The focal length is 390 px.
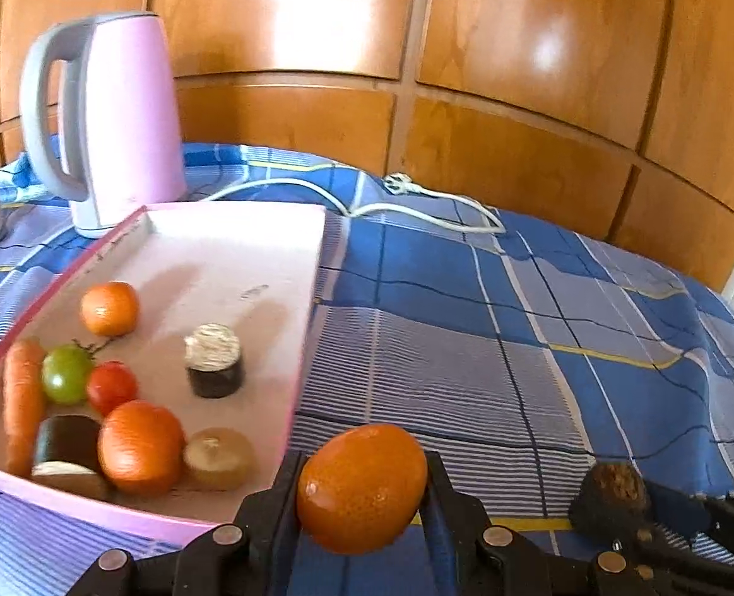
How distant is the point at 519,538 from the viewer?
0.222 ft

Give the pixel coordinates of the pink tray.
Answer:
[308, 324]

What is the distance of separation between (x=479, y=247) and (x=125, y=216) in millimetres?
376

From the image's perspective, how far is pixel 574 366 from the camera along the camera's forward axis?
26.3cm

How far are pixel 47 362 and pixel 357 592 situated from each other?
0.18 m

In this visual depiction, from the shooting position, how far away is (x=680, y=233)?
1.791 feet

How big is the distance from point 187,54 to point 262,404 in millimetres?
534

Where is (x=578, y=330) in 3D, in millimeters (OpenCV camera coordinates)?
(189, 23, 309)

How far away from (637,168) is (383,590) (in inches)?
26.61

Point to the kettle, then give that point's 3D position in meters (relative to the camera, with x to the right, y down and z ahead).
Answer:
[112, 116], at (-0.239, -0.187, 0.284)

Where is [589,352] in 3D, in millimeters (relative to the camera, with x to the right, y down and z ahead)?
(186, 39, 282)

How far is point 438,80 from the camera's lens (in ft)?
1.54

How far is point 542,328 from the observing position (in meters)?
0.30

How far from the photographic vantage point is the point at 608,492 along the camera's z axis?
0.14m

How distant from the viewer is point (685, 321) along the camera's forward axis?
0.36 metres

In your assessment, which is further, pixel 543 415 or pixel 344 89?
pixel 344 89

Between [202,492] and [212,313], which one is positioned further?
[212,313]

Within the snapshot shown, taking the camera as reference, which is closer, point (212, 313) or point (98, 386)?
point (98, 386)

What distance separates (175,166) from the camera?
14.78 inches
